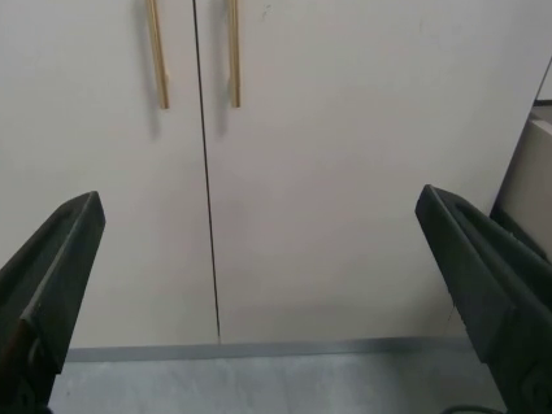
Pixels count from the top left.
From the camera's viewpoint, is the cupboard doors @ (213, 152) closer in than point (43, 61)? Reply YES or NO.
NO

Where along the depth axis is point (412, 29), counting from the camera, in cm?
50.1 cm

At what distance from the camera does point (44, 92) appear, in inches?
18.9 in

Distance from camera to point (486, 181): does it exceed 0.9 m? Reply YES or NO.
NO

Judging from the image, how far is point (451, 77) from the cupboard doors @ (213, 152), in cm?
30.3 cm

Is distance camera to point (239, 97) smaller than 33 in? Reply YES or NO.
YES

